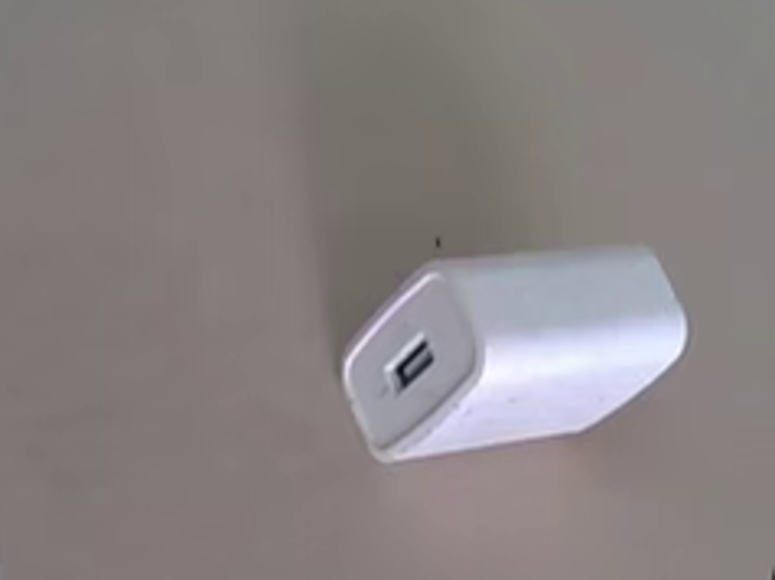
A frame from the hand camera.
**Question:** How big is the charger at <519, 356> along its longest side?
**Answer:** Approx. 6.1 cm.

